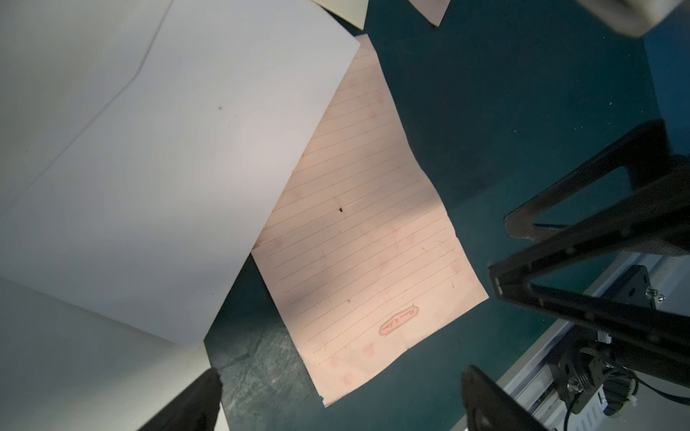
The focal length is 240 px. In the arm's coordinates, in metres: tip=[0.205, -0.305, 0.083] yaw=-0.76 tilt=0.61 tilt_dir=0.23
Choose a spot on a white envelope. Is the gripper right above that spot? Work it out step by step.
White envelope: pixel (148, 167)
Spot straight below the gripper: (303, 317)
Error right in the image: about -0.086 m
Error up in the image: about 0.086 m
Image right, in the arm's axes = (cos(yaw), sin(yaw)) = (cos(-0.76), sin(-0.76)) = (0.725, -0.689)
Image up, in the arm's axes = (-sin(yaw), cos(yaw)) = (0.689, 0.725)
Move = error right * image right + error up * image up = -0.086 * (0.725, -0.689) + 0.086 * (0.689, 0.725) = (-0.003, 0.122) m
Goal = tip + move = (0.205, -0.305) + (-0.003, 0.122) = (0.202, -0.183) m
Distance to move = sqrt((-0.003)^2 + 0.122^2) = 0.122 m
Lined up (within 0.02 m)? 0.122 >= 0.02, so no
